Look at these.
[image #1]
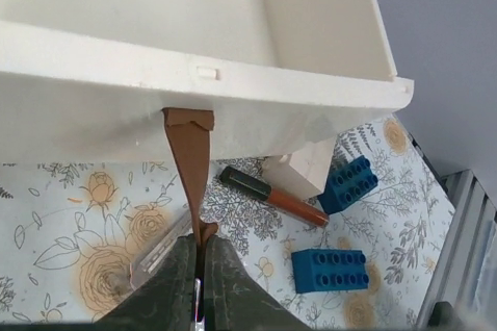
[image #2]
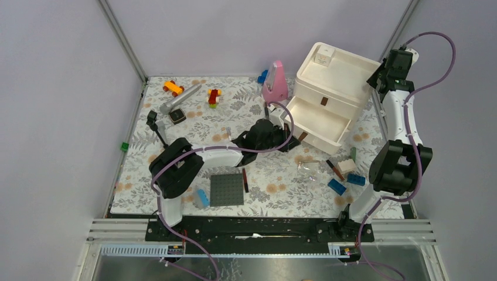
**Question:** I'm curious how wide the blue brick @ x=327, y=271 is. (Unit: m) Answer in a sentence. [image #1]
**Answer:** The breadth of the blue brick @ x=327, y=271 is about 0.031 m.

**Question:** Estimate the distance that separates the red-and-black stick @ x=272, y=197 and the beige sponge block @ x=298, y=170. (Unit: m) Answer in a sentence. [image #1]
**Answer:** The distance from the red-and-black stick @ x=272, y=197 to the beige sponge block @ x=298, y=170 is 0.028 m.

